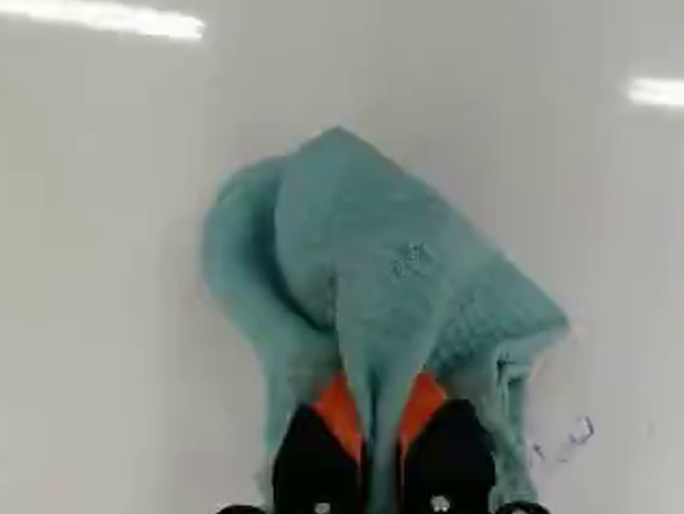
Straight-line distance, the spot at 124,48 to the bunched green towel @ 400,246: 17.2 cm.
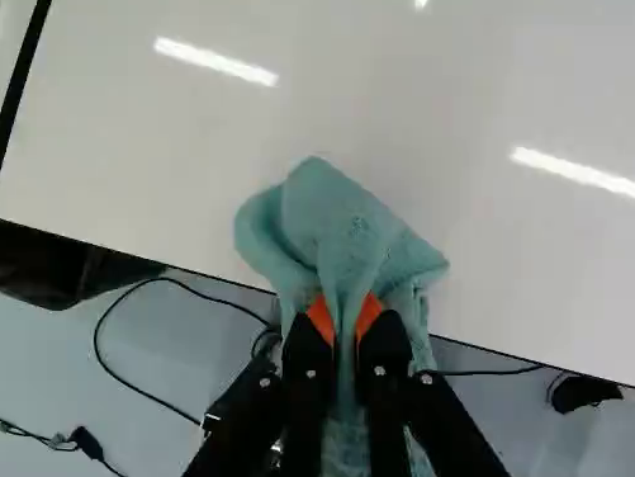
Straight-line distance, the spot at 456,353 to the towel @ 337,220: 98.7 cm.
